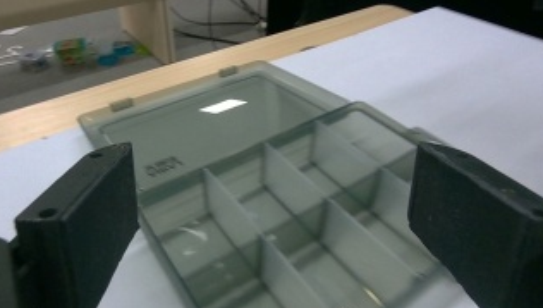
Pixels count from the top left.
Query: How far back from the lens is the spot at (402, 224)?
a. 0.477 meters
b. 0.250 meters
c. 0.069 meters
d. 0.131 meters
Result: b
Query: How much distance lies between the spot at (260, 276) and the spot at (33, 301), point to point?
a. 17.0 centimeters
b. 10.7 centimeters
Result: a
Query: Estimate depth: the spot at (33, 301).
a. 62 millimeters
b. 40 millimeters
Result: a
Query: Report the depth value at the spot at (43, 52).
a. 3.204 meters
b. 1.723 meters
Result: b
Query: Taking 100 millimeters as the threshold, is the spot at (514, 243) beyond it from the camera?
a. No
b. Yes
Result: a
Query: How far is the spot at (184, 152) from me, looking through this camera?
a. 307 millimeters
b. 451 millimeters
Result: a
